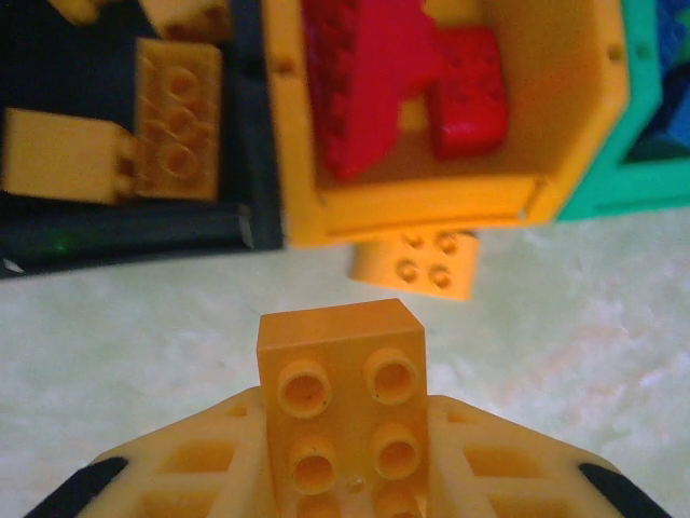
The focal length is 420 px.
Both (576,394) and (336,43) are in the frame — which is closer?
(336,43)

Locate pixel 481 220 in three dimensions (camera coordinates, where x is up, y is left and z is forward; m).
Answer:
(0.017, -0.060, 0.186)

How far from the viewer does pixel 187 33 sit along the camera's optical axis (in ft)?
0.58

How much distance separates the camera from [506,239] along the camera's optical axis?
225 mm

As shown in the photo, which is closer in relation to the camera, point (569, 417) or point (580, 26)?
point (580, 26)

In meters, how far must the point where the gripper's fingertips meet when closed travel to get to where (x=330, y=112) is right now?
0.10

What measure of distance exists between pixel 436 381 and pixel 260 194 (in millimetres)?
137

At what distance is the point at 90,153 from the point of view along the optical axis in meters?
0.16

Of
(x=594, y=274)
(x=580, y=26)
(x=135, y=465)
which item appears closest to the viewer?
(x=135, y=465)

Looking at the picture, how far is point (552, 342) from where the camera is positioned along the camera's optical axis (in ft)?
0.76

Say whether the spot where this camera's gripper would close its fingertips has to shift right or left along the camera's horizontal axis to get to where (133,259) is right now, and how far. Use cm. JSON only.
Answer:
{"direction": "left", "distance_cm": 8.6}

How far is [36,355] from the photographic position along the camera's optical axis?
194 millimetres

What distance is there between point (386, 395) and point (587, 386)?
20.5 centimetres

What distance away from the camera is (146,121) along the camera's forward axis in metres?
0.18

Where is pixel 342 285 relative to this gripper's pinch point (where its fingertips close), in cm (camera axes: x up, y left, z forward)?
(1.6, 0.2, 11.8)

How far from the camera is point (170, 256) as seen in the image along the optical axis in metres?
0.17

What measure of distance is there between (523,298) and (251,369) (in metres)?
0.15

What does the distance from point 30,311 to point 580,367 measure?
0.922ft

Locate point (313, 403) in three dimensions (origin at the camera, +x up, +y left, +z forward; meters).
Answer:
(-0.026, 0.006, 0.075)

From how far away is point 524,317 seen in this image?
228mm

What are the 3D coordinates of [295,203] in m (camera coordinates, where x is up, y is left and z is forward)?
(0.020, 0.018, 0.156)

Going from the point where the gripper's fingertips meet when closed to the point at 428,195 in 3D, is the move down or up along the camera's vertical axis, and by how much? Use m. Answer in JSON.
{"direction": "up", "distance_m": 0.055}

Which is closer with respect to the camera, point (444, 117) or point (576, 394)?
point (444, 117)

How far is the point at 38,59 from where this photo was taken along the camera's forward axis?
188mm

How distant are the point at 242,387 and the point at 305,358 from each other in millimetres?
142

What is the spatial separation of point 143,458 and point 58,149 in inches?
5.69

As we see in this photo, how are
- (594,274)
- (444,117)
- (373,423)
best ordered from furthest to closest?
(594,274), (444,117), (373,423)
